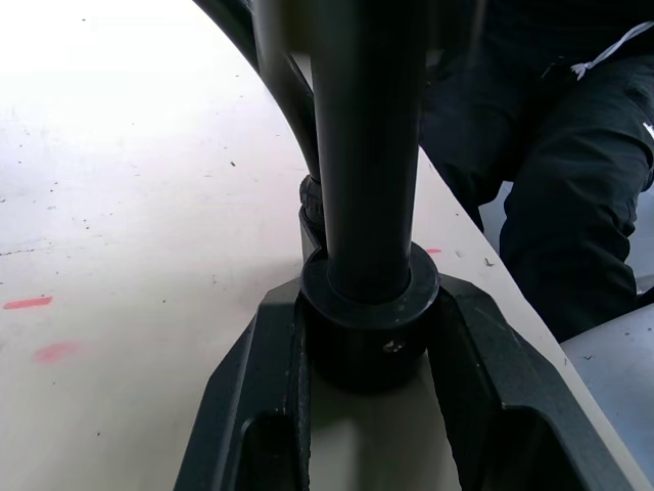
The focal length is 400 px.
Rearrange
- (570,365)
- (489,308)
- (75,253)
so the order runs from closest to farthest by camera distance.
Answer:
1. (489,308)
2. (570,365)
3. (75,253)

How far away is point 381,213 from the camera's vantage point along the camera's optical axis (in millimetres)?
65

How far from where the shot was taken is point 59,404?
86mm

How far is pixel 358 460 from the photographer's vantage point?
3.18 inches

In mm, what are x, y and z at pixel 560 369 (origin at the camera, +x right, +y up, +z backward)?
(55, -30, -94)

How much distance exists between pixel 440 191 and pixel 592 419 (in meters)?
0.085

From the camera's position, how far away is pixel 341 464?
80 mm

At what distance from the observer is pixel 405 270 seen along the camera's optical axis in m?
0.076

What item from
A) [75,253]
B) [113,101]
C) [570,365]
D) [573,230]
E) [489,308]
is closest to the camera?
[489,308]

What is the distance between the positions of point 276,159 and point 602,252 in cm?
39.5

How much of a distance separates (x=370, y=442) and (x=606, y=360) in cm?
16.5

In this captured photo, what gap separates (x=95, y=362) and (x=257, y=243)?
5.3cm

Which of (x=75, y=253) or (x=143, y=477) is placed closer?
(x=143, y=477)

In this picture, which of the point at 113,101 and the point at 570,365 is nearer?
the point at 570,365

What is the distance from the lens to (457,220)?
5.36 inches

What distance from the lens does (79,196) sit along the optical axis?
0.138 metres

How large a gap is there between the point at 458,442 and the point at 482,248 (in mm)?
71

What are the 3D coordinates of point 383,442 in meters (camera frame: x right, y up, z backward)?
(0.012, -0.042, -0.083)

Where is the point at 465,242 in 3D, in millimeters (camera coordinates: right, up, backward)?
(44, 0, -129)

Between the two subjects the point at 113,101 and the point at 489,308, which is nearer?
the point at 489,308

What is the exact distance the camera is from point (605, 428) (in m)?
0.084

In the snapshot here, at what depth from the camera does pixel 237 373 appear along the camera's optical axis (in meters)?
0.064

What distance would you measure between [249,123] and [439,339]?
13.6 cm
